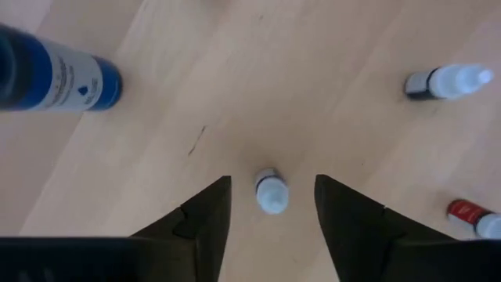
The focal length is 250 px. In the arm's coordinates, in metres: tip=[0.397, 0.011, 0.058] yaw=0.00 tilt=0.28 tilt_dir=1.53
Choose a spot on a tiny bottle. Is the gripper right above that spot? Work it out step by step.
Tiny bottle: at (272, 192)
Where the gripper would land: (267, 168)
Gap right in the picture ≈ 0.001 m
Gap up in the picture ≈ -0.009 m
Picture right, in the arm's axes = (cos(yaw), sin(yaw)) = (cos(0.00), sin(0.00)) = (1.000, 0.000)
Picture up, in the arm's axes = (-sin(yaw), cos(yaw)) = (0.000, 1.000)
Move = gap right * picture right + gap up * picture up = 0.001 * (1.000, 0.000) + (-0.009) * (0.000, 1.000) = (0.001, -0.009) m
Goal = tip + move = (0.397, 0.011) + (0.001, -0.009) = (0.398, 0.002) m
Distance to move = sqrt(0.001^2 + (-0.009)^2) = 0.009 m
Lined up (within 0.02 m)? 0.009 < 0.02, so yes
